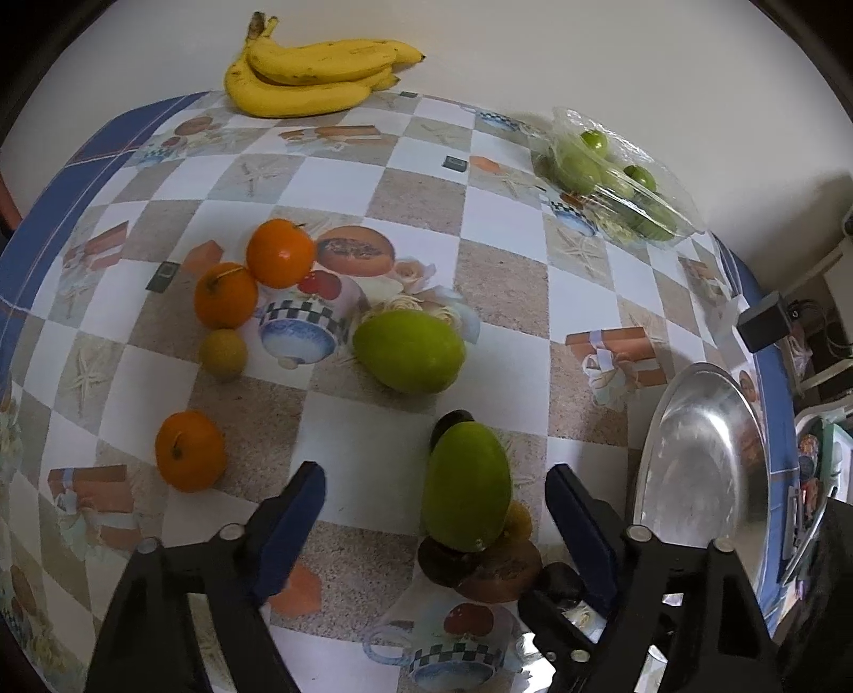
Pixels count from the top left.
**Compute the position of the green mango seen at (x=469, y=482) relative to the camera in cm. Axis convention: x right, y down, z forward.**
(1.4, 3.9, 11.4)

